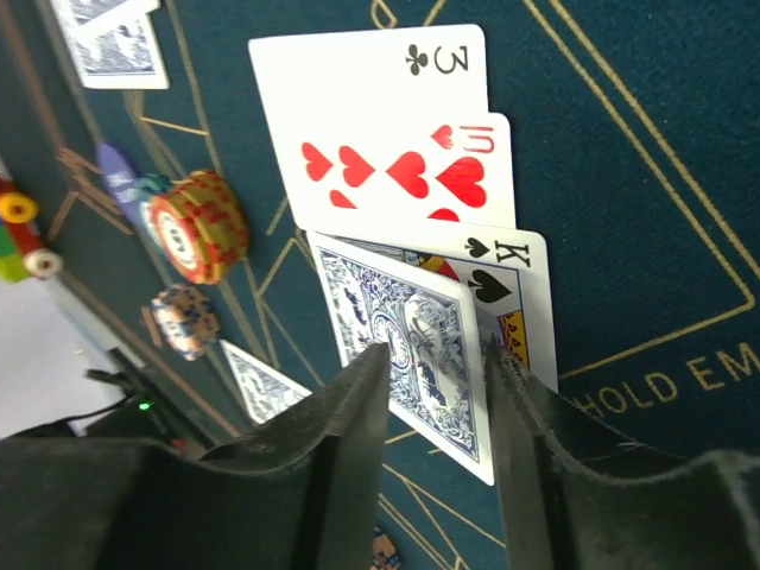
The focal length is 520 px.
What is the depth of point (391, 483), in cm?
24.4
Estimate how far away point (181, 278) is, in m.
0.30
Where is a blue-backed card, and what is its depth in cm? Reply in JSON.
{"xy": [403, 308], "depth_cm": 16.0}
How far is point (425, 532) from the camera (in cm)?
24.5
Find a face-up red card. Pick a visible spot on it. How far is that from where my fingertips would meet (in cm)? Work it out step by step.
Where the fingertips would meet: at (432, 383), depth ≈ 14.8 cm
Face-up red card: at (431, 169), depth ≈ 13.4 cm
Ahead = object depth - fingertip depth = 13.4 - 14.8 = -1.4 cm
Right of the fingertips ≈ 0.0 cm
Down from the fingertips ≈ -5.8 cm
Distance = √(ahead² + right² + down²) = √((-1.4)² + 0.0² + (-5.8)²) = 6.0 cm
